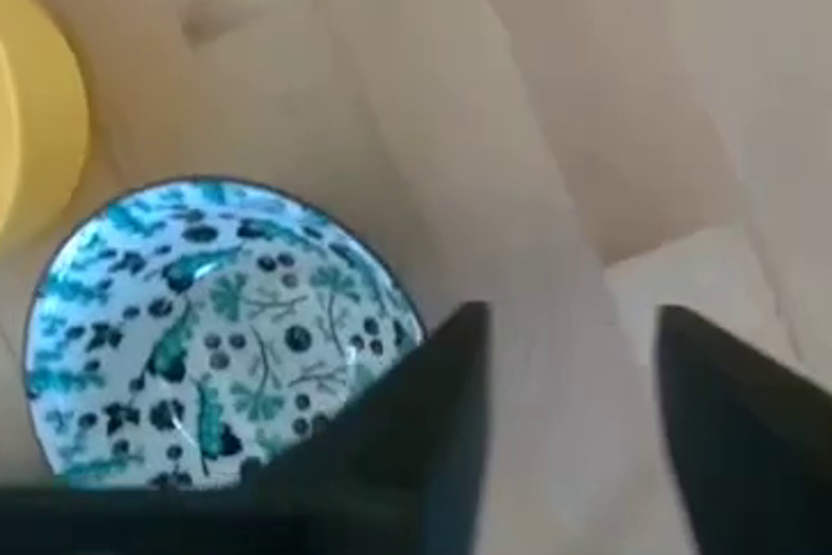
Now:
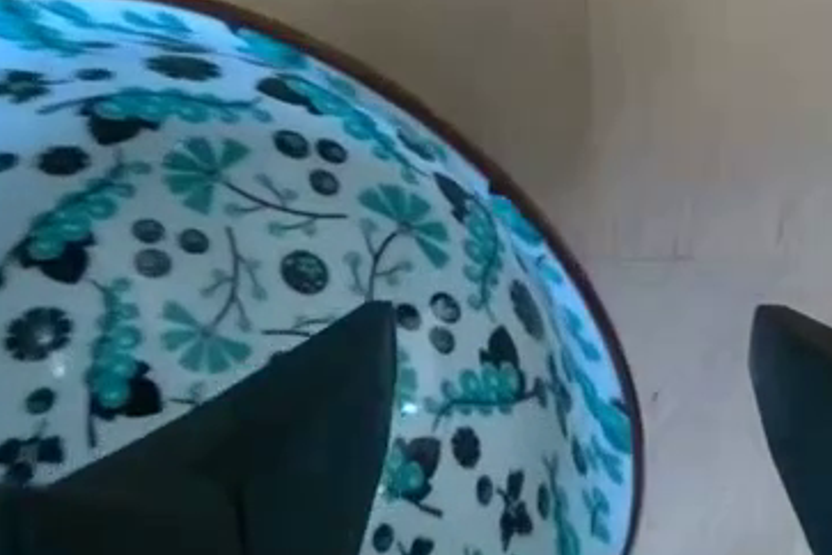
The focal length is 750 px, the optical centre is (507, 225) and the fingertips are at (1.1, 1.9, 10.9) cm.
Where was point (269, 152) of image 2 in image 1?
[257, 273]
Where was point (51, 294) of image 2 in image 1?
[170, 390]
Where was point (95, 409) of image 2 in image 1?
[205, 455]
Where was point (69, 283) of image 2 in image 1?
[178, 382]
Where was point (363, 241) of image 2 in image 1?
[320, 307]
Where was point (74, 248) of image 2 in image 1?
[177, 361]
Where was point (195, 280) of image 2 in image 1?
[244, 365]
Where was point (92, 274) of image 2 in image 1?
[189, 374]
